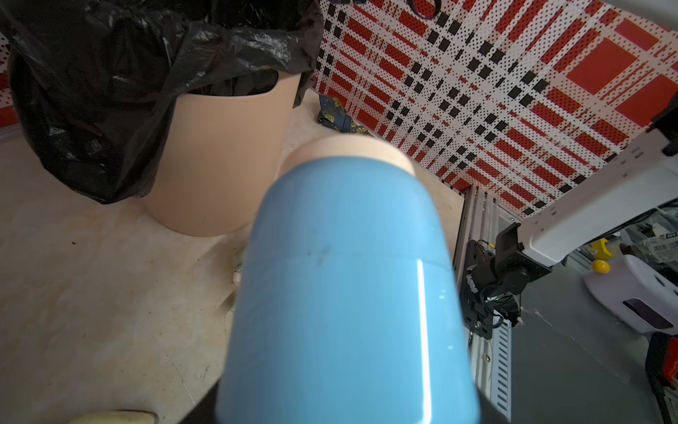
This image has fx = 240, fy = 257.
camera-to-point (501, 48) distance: 20.0 in
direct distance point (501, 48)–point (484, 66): 1.6 in
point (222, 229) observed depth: 14.4 in
